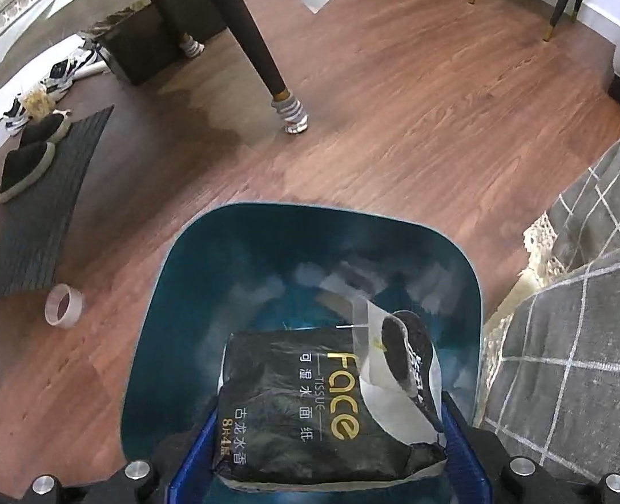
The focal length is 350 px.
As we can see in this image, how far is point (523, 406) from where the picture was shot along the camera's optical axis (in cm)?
11.3

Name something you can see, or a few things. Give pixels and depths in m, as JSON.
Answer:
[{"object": "dark mat", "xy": [39, 205], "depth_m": 0.746}, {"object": "dark table leg", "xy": [249, 35], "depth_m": 0.480}, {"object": "bin", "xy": [170, 286], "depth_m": 0.252}, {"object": "black tissue packet", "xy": [306, 406], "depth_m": 0.098}]

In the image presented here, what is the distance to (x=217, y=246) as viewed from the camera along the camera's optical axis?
0.943ft

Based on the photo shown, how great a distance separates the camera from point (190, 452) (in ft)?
0.255

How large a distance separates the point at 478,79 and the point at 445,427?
863mm

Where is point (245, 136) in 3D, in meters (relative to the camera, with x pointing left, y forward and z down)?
(0.134, 0.695, -0.241)

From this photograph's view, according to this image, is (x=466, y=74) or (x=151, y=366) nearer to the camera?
(x=151, y=366)

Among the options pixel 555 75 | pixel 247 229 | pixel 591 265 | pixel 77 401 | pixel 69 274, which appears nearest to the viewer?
pixel 591 265

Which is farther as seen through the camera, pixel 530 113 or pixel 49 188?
pixel 49 188

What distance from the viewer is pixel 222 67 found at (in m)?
0.842

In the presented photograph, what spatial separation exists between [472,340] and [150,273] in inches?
21.57

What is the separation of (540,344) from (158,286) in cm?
23.7

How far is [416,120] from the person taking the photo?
2.154 feet

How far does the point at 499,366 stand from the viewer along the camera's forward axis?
0.501ft

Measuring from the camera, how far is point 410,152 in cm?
62.0

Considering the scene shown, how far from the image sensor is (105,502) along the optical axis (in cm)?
5.3

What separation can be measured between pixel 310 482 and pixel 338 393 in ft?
0.094

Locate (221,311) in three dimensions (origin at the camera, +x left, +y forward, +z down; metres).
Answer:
(0.087, 0.330, 0.056)
